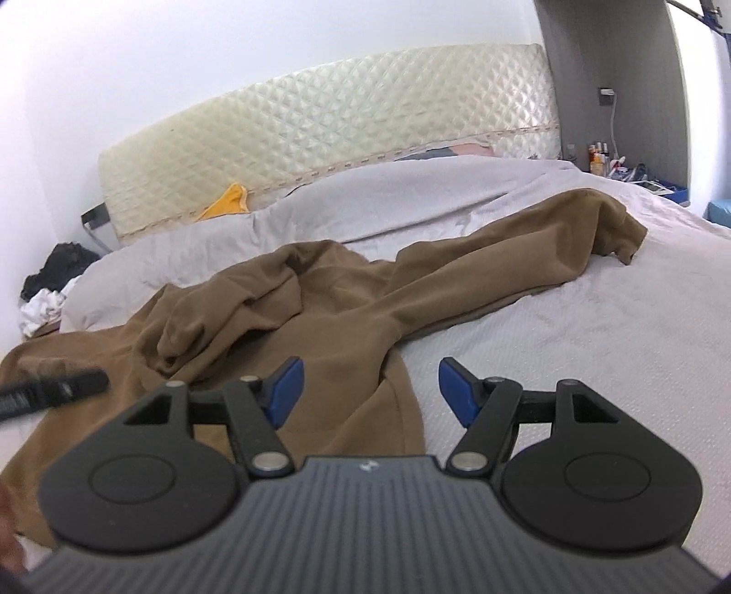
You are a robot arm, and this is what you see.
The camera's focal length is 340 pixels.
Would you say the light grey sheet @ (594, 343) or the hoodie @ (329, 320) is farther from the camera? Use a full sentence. Comparing the light grey sheet @ (594, 343) with the hoodie @ (329, 320), the object at greater depth is the hoodie.
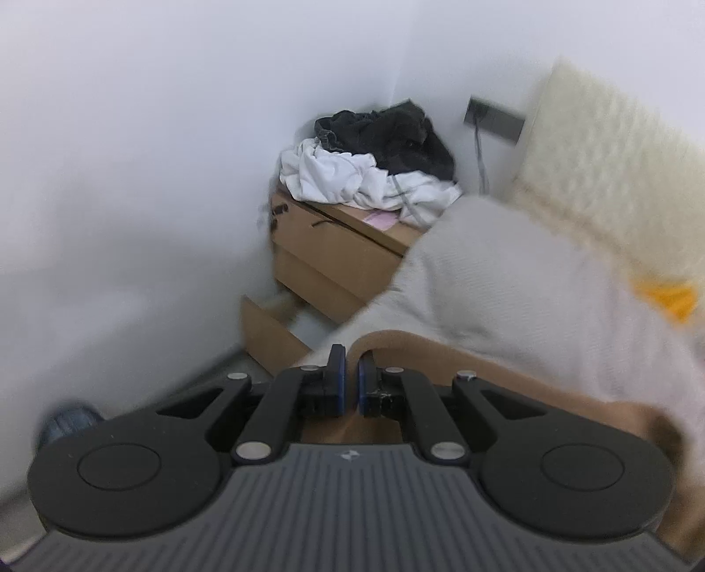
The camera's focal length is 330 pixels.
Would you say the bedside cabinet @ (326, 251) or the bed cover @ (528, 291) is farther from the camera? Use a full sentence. Comparing the bedside cabinet @ (326, 251) with the bed cover @ (528, 291), the object at greater depth is the bedside cabinet.
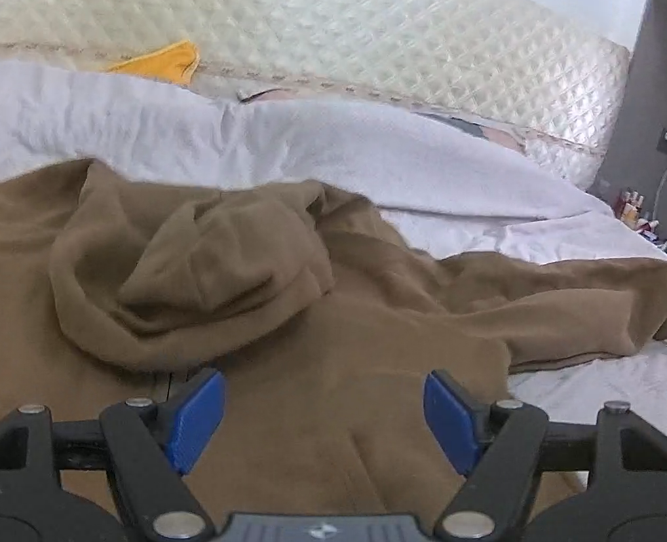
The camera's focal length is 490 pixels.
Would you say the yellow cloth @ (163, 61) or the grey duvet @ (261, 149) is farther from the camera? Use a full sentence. Comparing the yellow cloth @ (163, 61) with the grey duvet @ (261, 149), the object at greater depth is the yellow cloth.
